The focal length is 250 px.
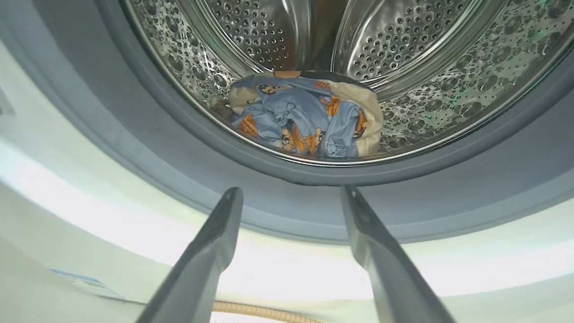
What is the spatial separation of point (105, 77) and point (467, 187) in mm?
225

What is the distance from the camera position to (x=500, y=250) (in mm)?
164

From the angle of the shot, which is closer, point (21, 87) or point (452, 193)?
point (21, 87)

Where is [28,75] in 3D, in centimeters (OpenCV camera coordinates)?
(-9.8, -3.2, 8.8)

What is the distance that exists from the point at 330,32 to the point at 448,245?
32.8 cm

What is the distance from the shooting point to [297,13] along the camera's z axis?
362 millimetres

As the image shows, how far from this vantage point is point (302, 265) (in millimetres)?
212

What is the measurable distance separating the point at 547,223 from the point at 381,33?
311 mm

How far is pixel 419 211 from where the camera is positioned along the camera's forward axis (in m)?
0.17

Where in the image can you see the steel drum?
(259, 33)

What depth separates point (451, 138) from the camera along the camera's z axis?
19.3 centimetres

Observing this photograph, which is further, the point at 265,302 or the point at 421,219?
the point at 265,302

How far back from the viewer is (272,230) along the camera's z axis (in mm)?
175

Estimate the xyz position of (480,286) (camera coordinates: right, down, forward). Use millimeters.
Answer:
(152, 98, 195)

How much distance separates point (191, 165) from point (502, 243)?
0.21 metres

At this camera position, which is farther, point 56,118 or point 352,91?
point 352,91

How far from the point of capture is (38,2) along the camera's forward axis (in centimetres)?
8.7

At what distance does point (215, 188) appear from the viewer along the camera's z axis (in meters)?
0.17
